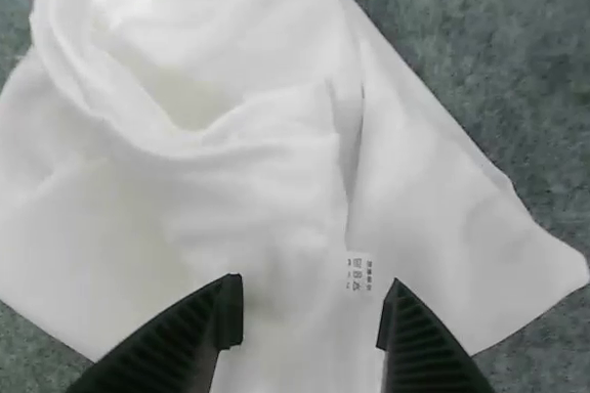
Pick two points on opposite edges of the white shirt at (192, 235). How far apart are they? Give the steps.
Real span ≈ 13.8 cm
Edge pixels: (69, 345), (396, 53)
Span in the image = √((396 - 69)² + (345 - 53)²) = 438 px
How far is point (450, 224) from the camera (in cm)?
13.7
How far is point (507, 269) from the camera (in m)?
0.14
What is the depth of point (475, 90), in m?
0.15
